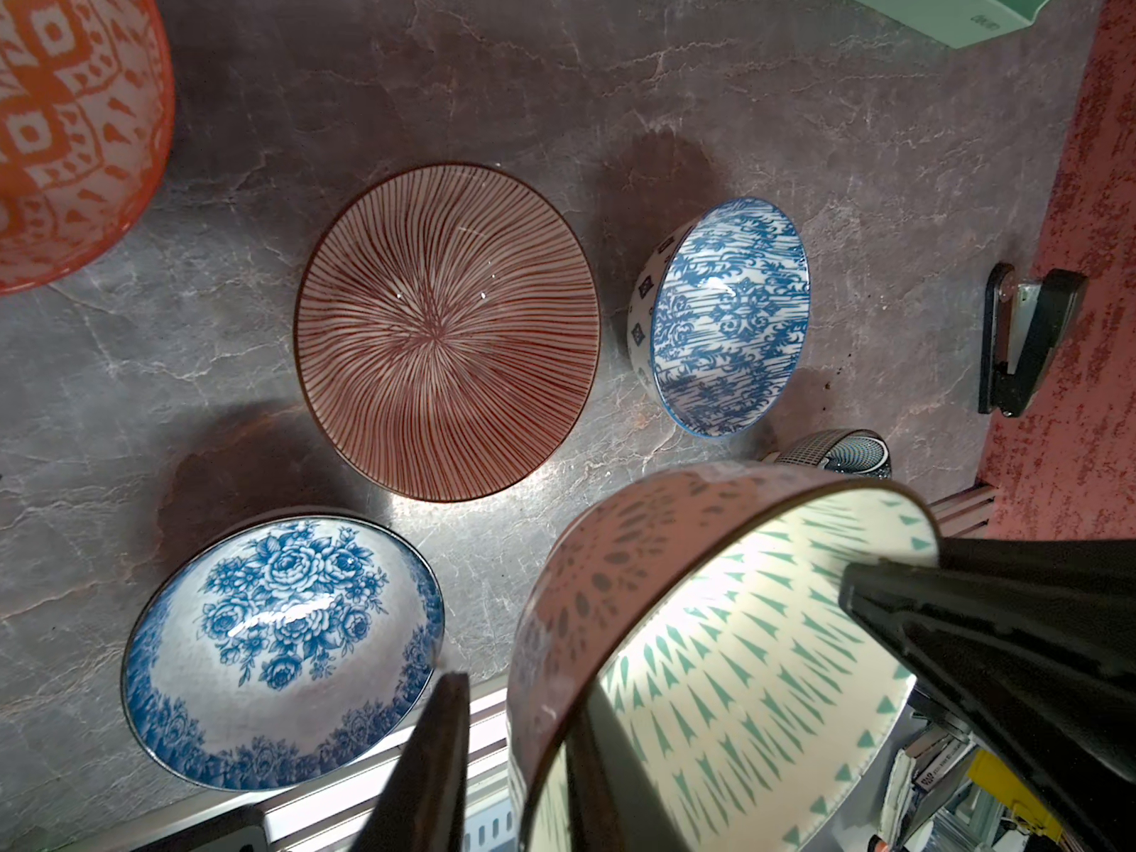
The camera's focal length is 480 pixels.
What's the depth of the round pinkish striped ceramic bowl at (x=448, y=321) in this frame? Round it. It's about 21 cm away.
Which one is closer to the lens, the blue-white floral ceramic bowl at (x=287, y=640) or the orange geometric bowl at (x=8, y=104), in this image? The orange geometric bowl is in front.
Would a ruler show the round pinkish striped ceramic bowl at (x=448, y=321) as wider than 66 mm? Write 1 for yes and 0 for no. 1
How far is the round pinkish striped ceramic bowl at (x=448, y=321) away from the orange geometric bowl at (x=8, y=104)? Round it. Straight line: 16 cm.
